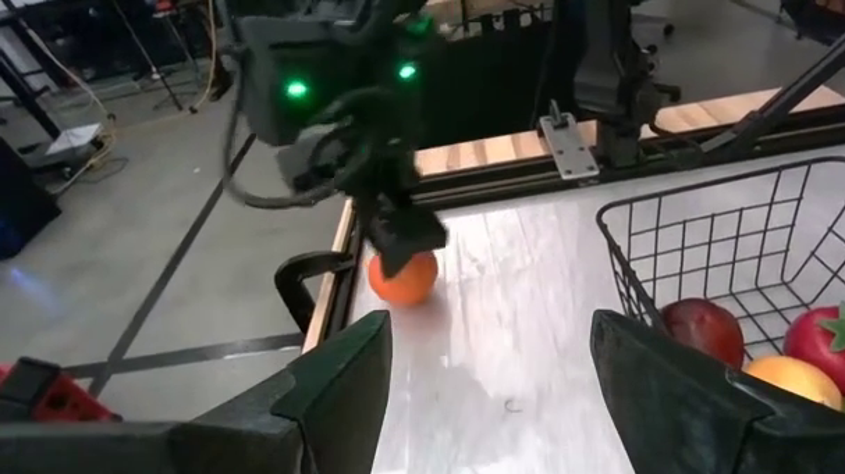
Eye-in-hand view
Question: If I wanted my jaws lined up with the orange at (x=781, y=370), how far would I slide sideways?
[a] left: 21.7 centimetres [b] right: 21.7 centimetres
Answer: b

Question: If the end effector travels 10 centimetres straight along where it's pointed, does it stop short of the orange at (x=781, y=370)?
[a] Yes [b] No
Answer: a

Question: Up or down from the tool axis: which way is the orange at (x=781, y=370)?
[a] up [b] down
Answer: b

